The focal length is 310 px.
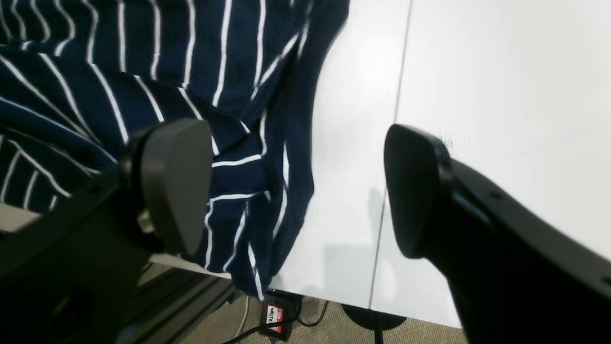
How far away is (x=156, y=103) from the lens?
0.247 m

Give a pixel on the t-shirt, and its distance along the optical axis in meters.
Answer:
[159,50], 0.248 meters

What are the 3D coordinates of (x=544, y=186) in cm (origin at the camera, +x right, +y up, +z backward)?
(15.0, -0.9, -19.9)

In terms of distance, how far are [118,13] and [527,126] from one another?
12.59 inches

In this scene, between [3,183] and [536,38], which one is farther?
[3,183]

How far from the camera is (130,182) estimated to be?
0.070 meters

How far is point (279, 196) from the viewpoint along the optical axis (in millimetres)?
223

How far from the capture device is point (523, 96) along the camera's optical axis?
19.9 cm

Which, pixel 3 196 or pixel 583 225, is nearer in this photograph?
pixel 583 225

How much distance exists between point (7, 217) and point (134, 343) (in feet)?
0.571

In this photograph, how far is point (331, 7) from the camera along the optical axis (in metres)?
0.214

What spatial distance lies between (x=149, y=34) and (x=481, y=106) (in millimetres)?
257

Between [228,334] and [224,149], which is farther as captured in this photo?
[228,334]

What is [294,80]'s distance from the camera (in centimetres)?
22.4

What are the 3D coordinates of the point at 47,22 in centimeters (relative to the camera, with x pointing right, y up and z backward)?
(-23.2, 13.4, -26.4)

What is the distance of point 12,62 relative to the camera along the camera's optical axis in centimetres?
26.4

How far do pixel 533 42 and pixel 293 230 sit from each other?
0.647 ft

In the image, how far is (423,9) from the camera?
20.7 centimetres
